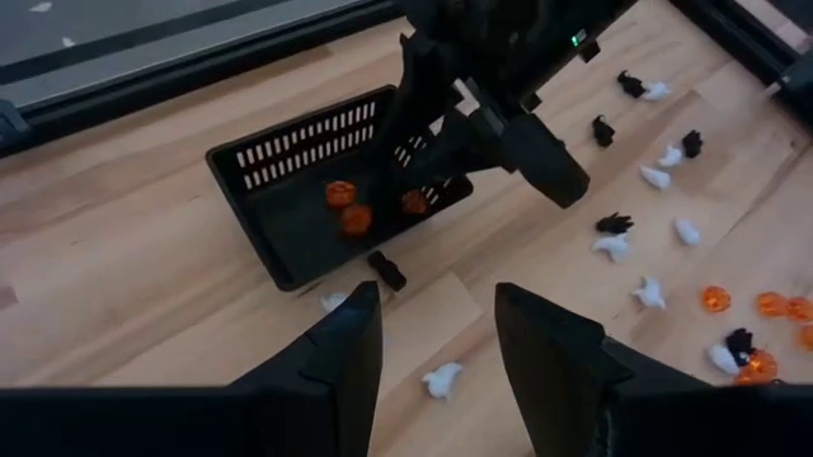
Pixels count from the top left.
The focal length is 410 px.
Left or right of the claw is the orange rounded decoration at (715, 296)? right
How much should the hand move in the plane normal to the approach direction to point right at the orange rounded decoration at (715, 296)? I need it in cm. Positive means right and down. (+27.1, +12.8)
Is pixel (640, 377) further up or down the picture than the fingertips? down
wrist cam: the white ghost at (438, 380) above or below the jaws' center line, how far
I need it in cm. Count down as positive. +13.9
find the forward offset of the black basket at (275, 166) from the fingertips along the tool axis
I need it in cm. 21.8
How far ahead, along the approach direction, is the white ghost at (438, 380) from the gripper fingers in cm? 13.7
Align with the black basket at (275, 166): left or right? left
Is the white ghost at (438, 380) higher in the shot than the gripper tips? no
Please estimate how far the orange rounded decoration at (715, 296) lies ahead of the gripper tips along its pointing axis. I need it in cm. 23.6
